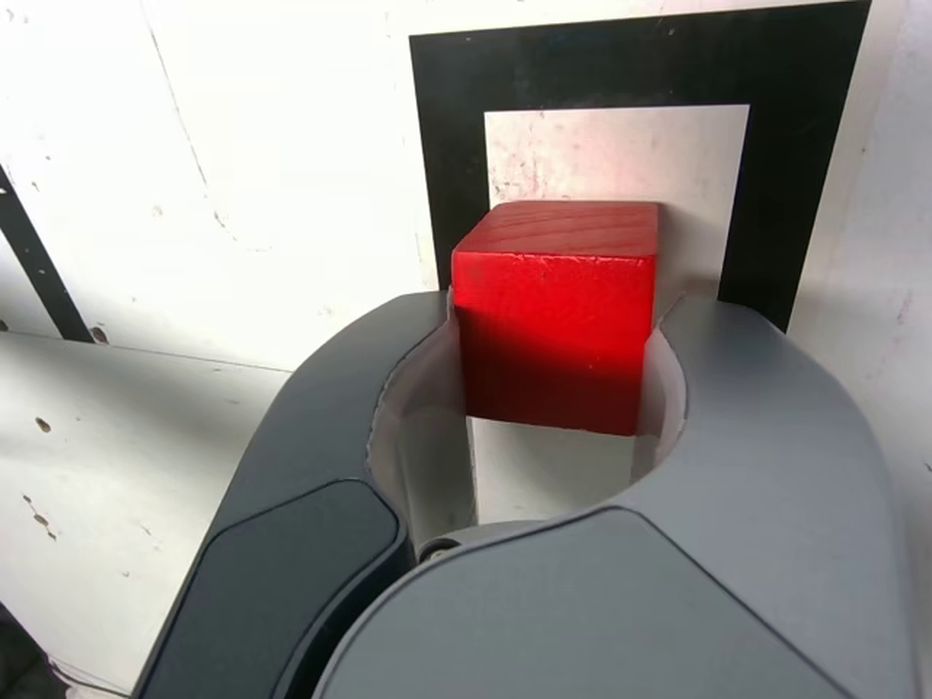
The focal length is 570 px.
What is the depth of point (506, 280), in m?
0.114
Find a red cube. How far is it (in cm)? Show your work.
Position in the image: (551, 275)
Edges: (455, 306), (651, 320)
Span in the image = √((651 − 455)² + (320 − 306)²) = 196 px
True span ≈ 3.9 cm
Depth = focal length × true span / span in the image = 570 × 3.9 / 196 = 11.3 cm
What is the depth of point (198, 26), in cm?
15.5
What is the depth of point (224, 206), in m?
0.185
